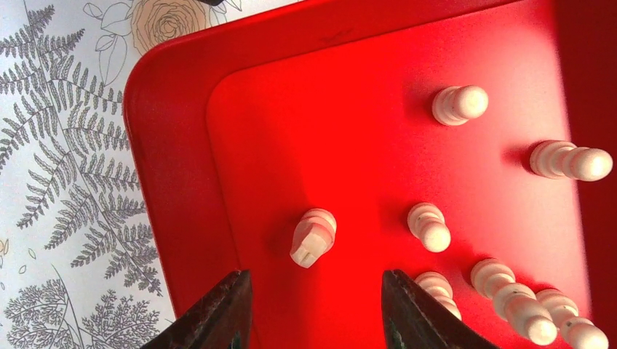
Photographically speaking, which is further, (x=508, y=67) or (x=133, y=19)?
(x=133, y=19)

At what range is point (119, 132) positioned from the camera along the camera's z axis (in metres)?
0.16

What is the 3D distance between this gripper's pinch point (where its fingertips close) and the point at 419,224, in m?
0.05

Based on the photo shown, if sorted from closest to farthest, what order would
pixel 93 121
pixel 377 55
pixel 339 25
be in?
pixel 339 25
pixel 377 55
pixel 93 121

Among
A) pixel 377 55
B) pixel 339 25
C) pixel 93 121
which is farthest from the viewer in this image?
pixel 93 121

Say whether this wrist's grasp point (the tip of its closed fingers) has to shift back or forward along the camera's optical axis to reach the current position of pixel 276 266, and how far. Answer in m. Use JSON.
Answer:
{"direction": "forward", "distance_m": 0.059}

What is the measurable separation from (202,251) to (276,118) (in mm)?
65

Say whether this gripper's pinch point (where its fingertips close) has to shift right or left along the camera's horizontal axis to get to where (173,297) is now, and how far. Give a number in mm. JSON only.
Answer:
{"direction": "left", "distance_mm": 46}

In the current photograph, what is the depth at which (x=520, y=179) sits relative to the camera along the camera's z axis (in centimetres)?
13.3

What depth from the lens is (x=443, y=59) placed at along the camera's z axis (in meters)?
0.13

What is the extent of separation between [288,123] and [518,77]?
0.322 ft

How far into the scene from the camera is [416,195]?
14.0cm

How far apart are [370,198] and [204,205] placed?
0.239ft

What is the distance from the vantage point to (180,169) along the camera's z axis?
117 millimetres

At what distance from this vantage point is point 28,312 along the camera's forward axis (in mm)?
182

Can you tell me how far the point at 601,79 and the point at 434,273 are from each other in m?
0.10

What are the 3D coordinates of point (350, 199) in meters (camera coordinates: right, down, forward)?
(0.019, 0.012, 0.145)

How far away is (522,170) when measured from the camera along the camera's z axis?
0.13 m

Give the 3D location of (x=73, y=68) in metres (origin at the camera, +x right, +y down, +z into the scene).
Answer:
(-0.119, -0.053, 0.158)

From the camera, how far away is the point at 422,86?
0.438 ft

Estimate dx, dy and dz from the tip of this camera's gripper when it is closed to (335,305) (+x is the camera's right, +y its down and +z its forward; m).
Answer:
(0.011, 0.030, 0.058)

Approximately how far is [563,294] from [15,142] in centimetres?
27.9

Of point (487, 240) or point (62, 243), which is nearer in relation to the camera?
point (487, 240)

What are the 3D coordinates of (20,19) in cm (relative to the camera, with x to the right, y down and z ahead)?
(-14.6, -7.8, 15.8)

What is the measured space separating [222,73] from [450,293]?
0.14 meters

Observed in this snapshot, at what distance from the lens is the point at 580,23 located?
0.12 meters
